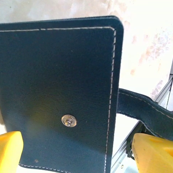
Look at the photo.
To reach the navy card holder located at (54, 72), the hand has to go left.
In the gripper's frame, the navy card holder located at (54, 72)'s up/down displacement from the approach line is 46 mm up.
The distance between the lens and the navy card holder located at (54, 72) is 75 mm.
